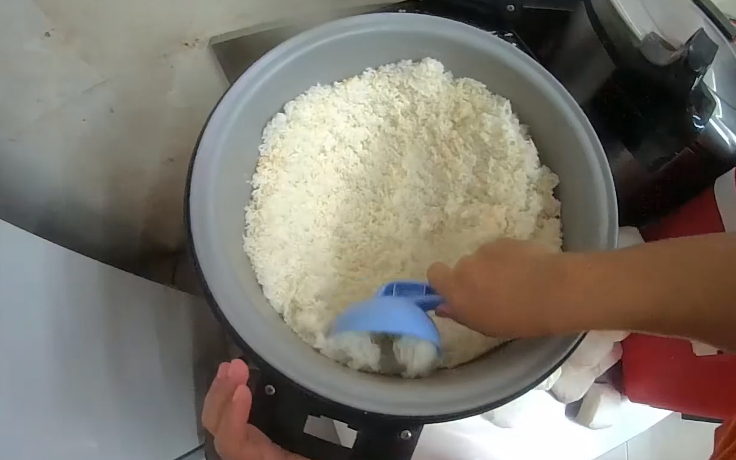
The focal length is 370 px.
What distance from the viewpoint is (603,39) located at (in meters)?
0.35

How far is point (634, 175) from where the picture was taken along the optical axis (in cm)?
38.9

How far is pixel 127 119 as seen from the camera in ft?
1.92

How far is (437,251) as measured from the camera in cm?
42.4

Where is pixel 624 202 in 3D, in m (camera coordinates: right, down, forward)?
(0.345, -0.039, 0.414)

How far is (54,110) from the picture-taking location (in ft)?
1.62

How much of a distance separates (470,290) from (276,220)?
0.20 metres

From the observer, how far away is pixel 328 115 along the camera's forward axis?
39.3 centimetres

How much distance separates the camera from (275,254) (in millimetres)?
343

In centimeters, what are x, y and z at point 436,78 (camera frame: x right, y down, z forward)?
(7.5, -16.5, 37.8)

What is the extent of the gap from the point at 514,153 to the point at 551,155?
0.155ft

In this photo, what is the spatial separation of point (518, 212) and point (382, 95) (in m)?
0.19

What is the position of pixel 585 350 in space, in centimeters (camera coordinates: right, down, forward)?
(33.5, 18.2, 47.8)

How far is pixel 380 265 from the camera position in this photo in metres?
0.43

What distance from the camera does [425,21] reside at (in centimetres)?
33.0
